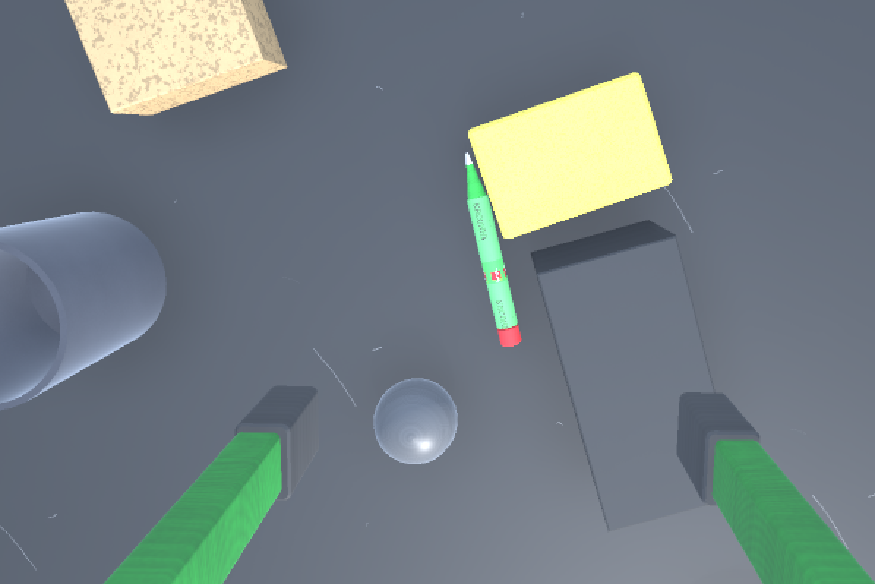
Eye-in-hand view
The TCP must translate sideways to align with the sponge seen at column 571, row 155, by 1.3 inches to the right.
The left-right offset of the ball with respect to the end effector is 1.7 inches to the left.
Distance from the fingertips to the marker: 8.6 inches.
